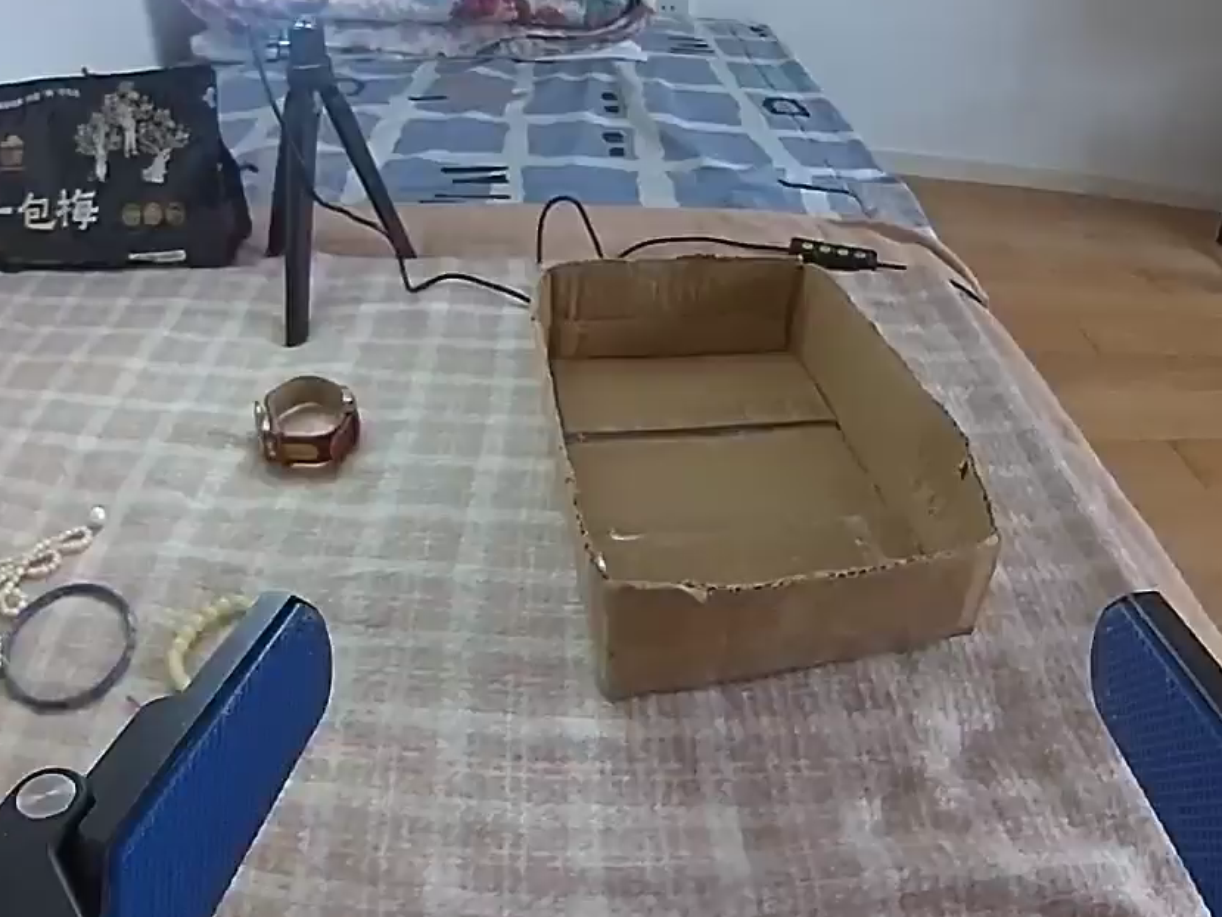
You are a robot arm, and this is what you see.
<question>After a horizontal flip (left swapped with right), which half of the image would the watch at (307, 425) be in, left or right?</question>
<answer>right</answer>
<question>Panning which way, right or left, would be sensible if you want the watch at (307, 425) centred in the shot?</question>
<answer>left</answer>
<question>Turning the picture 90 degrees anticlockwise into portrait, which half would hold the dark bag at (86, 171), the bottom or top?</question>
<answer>bottom</answer>
